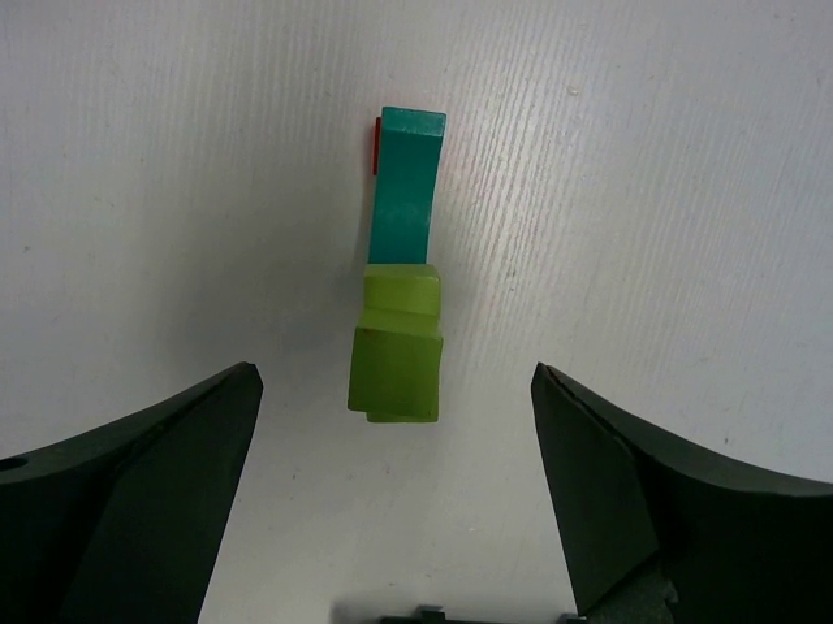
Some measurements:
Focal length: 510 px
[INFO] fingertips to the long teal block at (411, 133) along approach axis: 0.096 m
